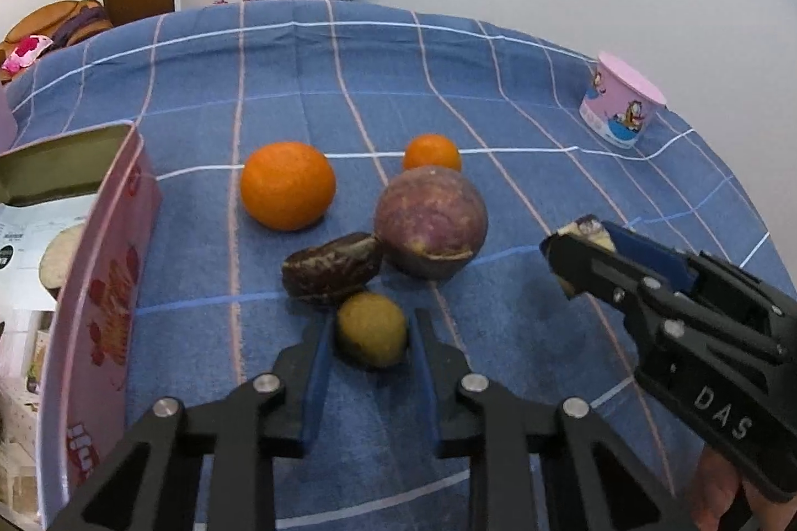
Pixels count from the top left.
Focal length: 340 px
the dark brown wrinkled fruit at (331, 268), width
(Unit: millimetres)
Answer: 22
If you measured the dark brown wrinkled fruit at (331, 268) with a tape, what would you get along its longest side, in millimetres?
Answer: 39
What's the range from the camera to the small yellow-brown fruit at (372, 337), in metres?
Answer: 0.109
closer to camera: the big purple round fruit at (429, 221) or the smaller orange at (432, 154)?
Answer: big purple round fruit
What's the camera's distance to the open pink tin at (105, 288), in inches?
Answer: 3.8
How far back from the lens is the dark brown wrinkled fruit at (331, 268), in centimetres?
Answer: 11.7
